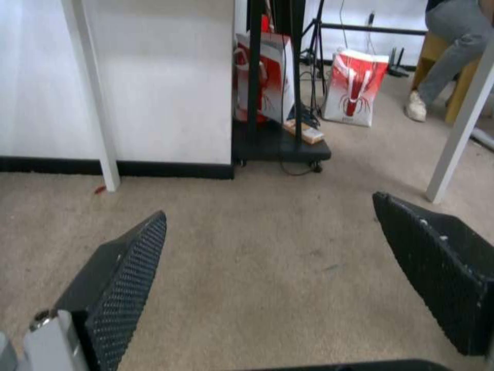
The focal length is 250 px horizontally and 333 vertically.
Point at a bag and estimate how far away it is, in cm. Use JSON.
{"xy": [357, 72], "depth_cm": 137.7}
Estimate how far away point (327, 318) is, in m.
0.58
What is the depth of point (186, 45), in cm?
78.6
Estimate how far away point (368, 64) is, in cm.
136.7
